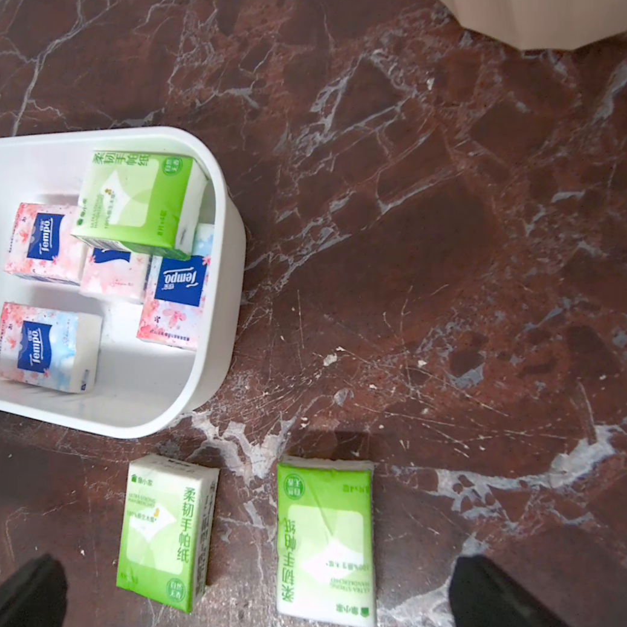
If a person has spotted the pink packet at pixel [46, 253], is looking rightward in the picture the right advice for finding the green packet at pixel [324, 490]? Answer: yes
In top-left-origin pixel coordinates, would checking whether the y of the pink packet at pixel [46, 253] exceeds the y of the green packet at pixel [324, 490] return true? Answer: no
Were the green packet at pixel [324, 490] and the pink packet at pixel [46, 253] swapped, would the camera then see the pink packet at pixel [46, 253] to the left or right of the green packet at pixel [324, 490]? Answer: right
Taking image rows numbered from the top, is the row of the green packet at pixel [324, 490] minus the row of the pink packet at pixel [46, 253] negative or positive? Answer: positive
